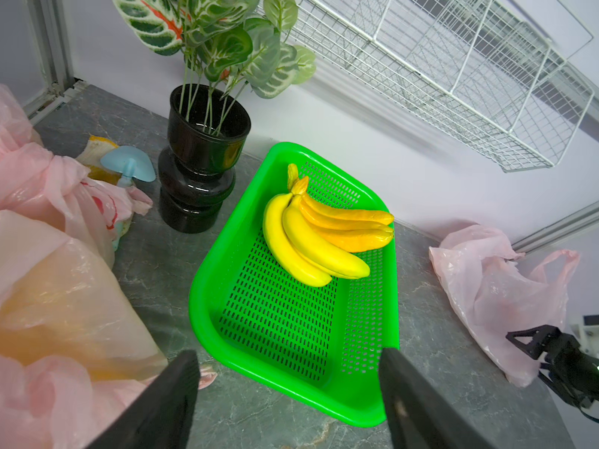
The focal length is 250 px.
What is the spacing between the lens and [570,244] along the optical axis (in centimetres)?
71.0

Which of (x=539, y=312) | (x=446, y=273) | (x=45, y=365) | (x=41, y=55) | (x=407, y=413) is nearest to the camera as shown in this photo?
(x=407, y=413)

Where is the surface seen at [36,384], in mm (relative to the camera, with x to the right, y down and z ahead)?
(-142, 80, 128)

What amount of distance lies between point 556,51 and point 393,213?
0.40 meters

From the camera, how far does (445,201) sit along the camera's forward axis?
2.230 feet

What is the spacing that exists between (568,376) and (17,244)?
71.6cm

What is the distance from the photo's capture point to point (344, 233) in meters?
0.45

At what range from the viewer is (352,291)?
454mm

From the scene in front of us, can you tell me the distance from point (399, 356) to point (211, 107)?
1.047 feet

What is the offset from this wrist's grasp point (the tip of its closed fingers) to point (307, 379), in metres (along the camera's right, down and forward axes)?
(0.016, 0.152, 0.259)

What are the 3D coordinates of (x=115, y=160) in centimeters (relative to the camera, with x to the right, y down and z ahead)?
(-27.2, -8.9, 35.3)

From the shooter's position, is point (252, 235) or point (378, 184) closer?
point (252, 235)

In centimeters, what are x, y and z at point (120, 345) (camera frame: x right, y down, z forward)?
(-14.2, 9.0, 19.2)

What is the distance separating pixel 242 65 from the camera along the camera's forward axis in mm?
279

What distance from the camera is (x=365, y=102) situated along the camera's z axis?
50.8 cm

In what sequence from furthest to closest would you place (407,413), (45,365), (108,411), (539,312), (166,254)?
(539,312)
(166,254)
(108,411)
(45,365)
(407,413)

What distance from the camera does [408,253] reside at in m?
0.64

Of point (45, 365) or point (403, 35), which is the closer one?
point (45, 365)

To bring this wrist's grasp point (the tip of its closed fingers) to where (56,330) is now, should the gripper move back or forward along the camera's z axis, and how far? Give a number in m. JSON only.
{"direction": "forward", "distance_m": 0.062}

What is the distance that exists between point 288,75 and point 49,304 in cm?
29.7

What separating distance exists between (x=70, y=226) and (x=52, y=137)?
0.929 ft

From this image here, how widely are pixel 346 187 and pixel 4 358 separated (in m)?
0.48

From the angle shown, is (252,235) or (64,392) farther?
(252,235)

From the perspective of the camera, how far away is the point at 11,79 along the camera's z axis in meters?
0.36

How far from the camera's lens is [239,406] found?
0.987 ft

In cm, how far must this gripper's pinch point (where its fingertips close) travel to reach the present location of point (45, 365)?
14.5

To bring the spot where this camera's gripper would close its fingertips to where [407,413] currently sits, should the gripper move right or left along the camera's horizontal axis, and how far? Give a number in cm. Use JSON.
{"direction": "right", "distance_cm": 3.5}
